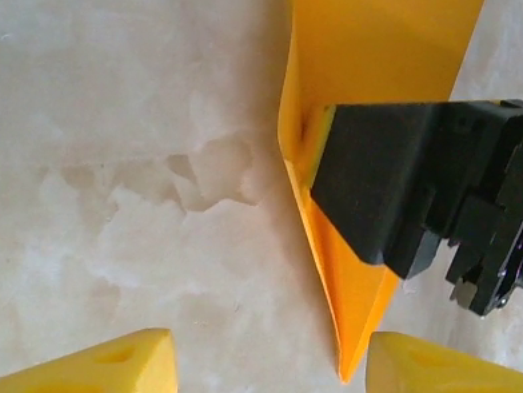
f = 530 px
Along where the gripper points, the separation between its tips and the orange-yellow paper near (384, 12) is 14.0 cm.
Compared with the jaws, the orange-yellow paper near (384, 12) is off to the right.
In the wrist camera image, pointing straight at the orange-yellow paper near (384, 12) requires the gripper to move up.
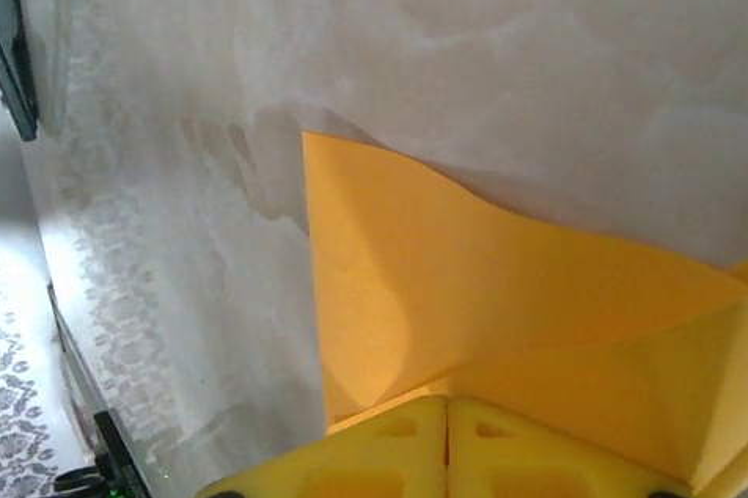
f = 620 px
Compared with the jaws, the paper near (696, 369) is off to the right.
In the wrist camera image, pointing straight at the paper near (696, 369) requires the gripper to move up.
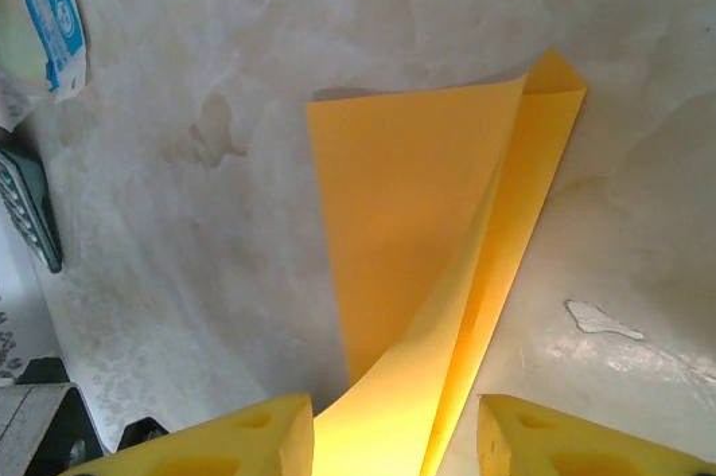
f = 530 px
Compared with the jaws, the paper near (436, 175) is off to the right.
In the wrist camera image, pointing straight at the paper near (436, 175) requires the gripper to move up.
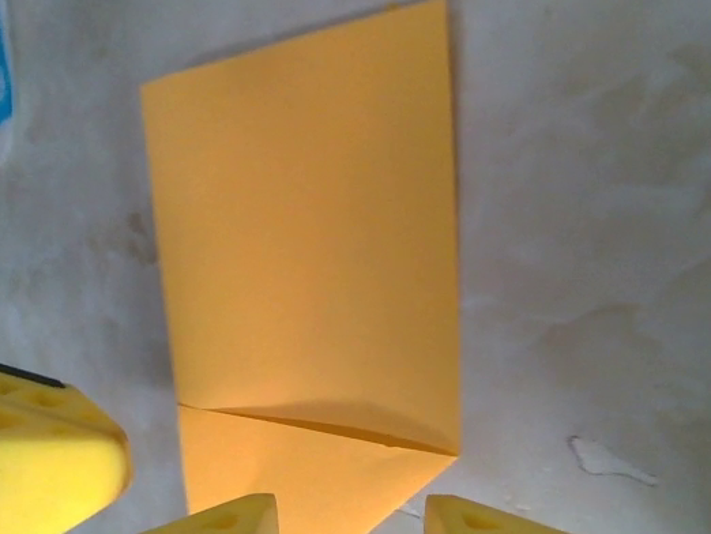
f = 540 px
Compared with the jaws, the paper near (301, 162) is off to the left.
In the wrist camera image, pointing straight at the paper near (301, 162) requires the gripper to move up.
